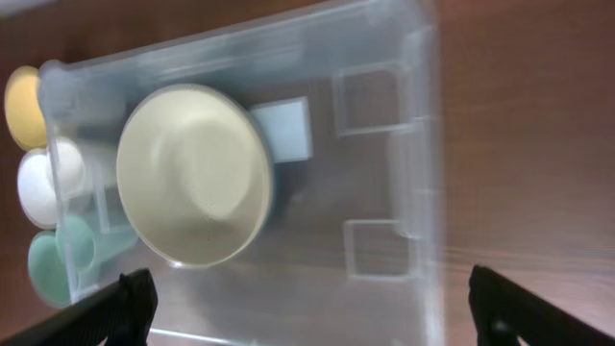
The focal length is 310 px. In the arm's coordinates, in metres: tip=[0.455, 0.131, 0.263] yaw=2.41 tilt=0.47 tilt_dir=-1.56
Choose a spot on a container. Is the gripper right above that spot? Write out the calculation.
Container: pixel (332, 283)
Going straight down, the gripper lands at: (385, 184)
Error right in the image ≈ -0.060 m
Error up in the image ≈ -0.125 m
Image right, in the arm's axes = (cos(yaw), sin(yaw)) = (cos(2.41), sin(2.41)) = (-0.744, 0.668)
Image up, in the arm's axes = (-sin(yaw), cos(yaw)) = (-0.668, -0.744)
Move = error right × image right + error up × image up = -0.060 × (-0.744, 0.668) + (-0.125) × (-0.668, -0.744) = (0.128, 0.053) m
Target = tip + move = (0.455, 0.131) + (0.128, 0.053) = (0.583, 0.184) m
Length of the move = √(0.128² + 0.053²) = 0.139 m
Lined up (within 0.02 m)? 0.139 ≥ 0.02, so no
